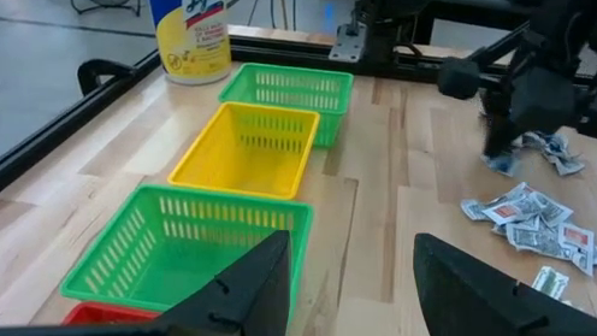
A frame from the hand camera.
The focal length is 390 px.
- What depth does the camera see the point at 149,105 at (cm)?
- 56.4 centimeters
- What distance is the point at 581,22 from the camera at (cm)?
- 34.6 centimeters
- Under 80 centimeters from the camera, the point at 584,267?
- Yes
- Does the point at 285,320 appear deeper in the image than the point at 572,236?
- No
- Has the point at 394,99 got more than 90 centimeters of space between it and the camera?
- No
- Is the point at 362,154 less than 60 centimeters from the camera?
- Yes
